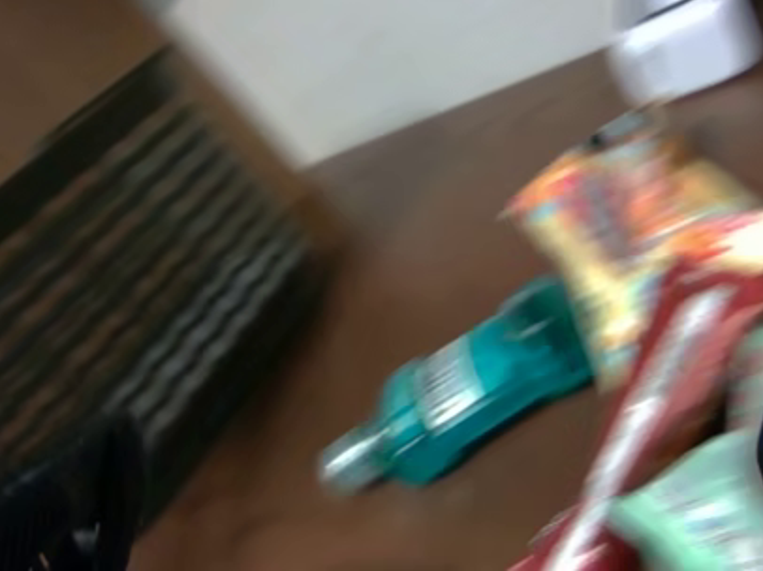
1. Looking at the gripper, is the teal pack at column 696, row 521 off to its left or its right?
Right
2. Depth of the teal pack at column 696, row 521 from the viewer? (in centimeters) Roughly is fine.
20 cm
3. wrist cam says up or down from the gripper's centerline for the teal pack at column 696, row 521?
Down
